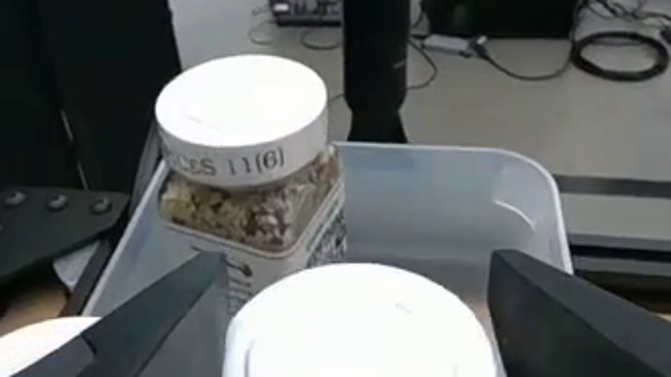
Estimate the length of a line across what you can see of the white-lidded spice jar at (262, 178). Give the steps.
Real span ≈ 4.9 cm
Edge pixels: (160, 197), (339, 165)
Span in pixels = sqrt((339 - 160)^2 + (197 - 165)^2) = 182 px
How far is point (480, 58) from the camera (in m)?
2.11
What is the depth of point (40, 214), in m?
0.27
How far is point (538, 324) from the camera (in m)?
0.09
